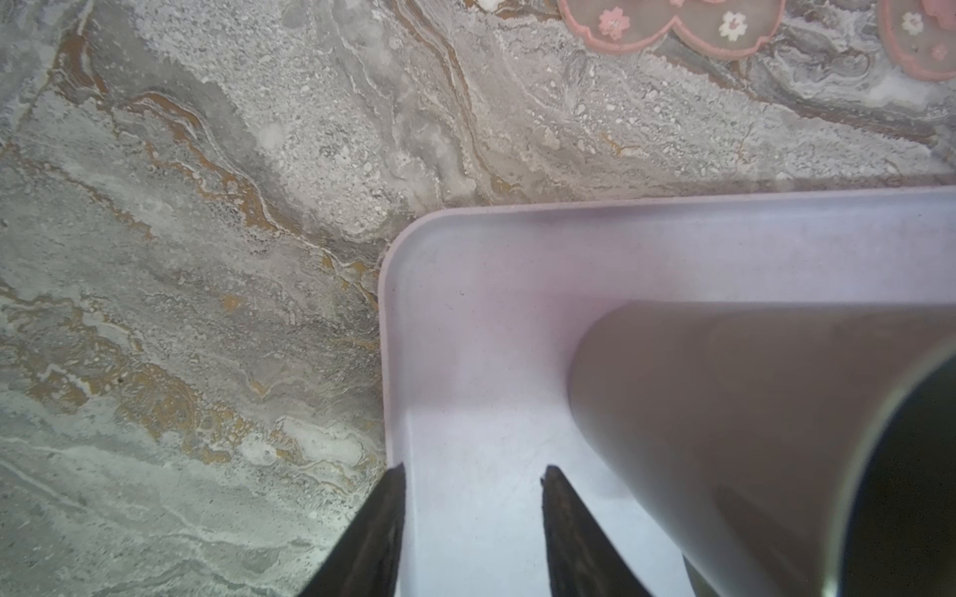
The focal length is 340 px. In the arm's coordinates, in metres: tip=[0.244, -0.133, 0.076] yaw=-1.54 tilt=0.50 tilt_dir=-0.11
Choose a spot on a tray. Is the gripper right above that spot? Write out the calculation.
Tray: pixel (499, 282)
Going straight down, the gripper lands at: (460, 411)
Offset right in the image ≈ 0.019 m
Offset up in the image ≈ 0.056 m
Image right, in the arm's axes = (cos(yaw), sin(yaw)) = (cos(-1.54), sin(-1.54)) = (0.031, -1.000)
Image up, in the arm's axes = (-sin(yaw), cos(yaw)) = (1.000, 0.031)
Move = offset right × image right + offset up × image up = 0.019 × (0.031, -1.000) + 0.056 × (1.000, 0.031) = (0.057, -0.017) m
Target = tip + move = (0.244, -0.133) + (0.057, -0.017) = (0.301, -0.150) m
Length of the move = √(0.057² + (-0.017)²) = 0.059 m
Lined up (within 0.02 m)? 0.059 ≥ 0.02, so no
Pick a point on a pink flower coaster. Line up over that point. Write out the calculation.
Pink flower coaster: pixel (725, 28)
Going straight down, the gripper lands at: (460, 411)
Offset right in the image ≈ 0.138 m
Offset up in the image ≈ 0.180 m
Image right, in the arm's axes = (cos(yaw), sin(yaw)) = (cos(-1.54), sin(-1.54)) = (0.031, -1.000)
Image up, in the arm's axes = (-sin(yaw), cos(yaw)) = (1.000, 0.031)
Move = offset right × image right + offset up × image up = 0.138 × (0.031, -1.000) + 0.180 × (1.000, 0.031) = (0.184, -0.132) m
Target = tip + move = (0.244, -0.133) + (0.184, -0.132) = (0.428, -0.265) m
Length of the move = √(0.184² + (-0.132)²) = 0.226 m
Lined up before moving (within 0.02 m)? 0.226 ≥ 0.02, so no
